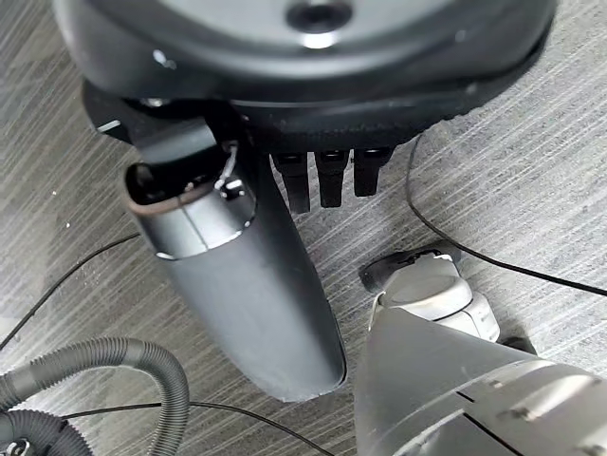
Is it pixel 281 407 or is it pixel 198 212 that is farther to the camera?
pixel 281 407

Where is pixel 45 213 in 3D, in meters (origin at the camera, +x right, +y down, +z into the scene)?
(-0.806, -0.074, 0.896)

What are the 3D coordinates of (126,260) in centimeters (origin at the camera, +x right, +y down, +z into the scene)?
(-50.1, 6.7, 81.4)

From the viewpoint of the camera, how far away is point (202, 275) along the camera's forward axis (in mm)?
68

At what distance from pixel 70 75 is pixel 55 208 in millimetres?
401

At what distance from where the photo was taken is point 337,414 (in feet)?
2.18

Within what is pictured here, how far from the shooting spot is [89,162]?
2.756 feet

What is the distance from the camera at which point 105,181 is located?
0.83 meters

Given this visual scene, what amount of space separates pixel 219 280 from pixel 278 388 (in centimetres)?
5.3

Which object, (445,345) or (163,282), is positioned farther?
(163,282)

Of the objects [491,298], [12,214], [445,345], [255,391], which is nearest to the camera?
[445,345]

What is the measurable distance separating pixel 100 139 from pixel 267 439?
934 millimetres

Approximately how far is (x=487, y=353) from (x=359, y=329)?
0.50 m

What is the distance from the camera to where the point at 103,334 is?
0.85 m

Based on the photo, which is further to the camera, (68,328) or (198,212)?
(68,328)

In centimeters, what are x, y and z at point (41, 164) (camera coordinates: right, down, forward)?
(-82.2, -22.6, 89.6)

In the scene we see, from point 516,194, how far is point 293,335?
0.63 meters

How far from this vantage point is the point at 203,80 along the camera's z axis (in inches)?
1.90

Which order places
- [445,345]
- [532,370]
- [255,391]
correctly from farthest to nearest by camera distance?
[255,391]
[445,345]
[532,370]

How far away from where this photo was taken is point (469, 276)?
580 millimetres

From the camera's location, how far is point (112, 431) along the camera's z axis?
849 millimetres

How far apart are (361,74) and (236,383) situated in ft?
2.67

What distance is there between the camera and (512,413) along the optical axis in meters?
0.11
